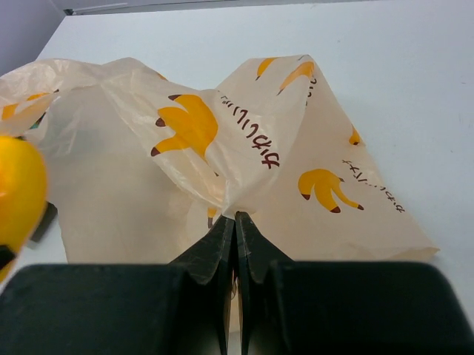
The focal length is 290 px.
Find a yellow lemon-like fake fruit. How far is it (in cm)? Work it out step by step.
Location: (22, 164)
Edges: (23, 140), (23, 244)
Span in the image = 244 - 140 = 104 px
Physical span ~ 7.7 cm
Depth = focal length * physical span / span in the image = 290 * 7.7 / 104 = 21.5 cm
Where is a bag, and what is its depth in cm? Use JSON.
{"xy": [144, 123], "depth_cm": 17.5}
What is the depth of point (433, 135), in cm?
34.2
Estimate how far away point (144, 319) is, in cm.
2.9
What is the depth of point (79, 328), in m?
0.029
